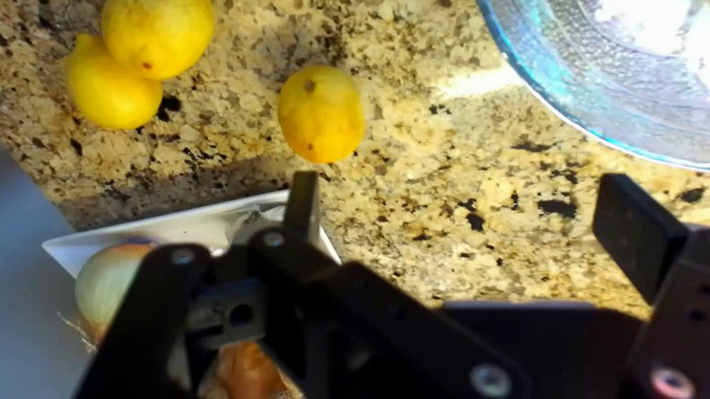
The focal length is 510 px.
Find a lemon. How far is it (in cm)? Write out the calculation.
Pixel: (321, 113)
Edges: (309, 65), (332, 162)
Size in pixels = √((332 - 309)² + (162 - 65)²) = 100 px
Physical size ≈ 6.5 cm
Distance = focal length · physical size / size in pixels = 510 · 6.5 / 100 = 33.1 cm
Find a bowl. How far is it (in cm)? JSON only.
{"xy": [542, 36], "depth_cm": 24.1}
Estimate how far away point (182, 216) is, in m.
0.432
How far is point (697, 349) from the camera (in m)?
0.076
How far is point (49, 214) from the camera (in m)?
1.175
